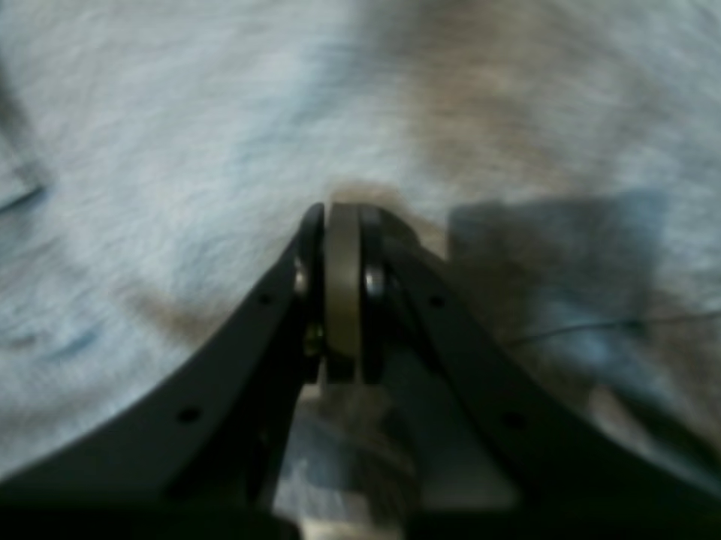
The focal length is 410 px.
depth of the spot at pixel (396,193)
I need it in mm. 109 mm.
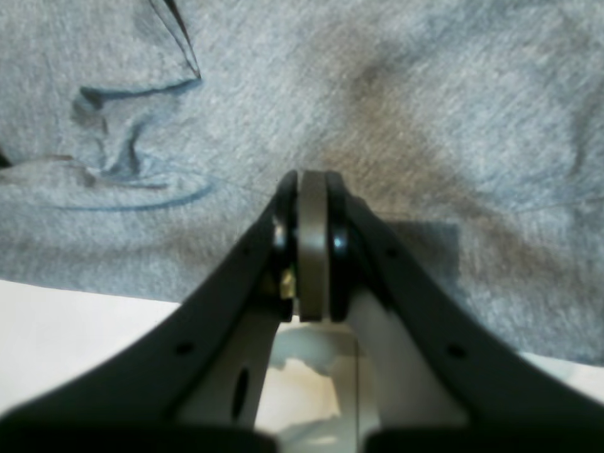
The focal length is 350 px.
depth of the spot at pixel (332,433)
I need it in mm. 191 mm.
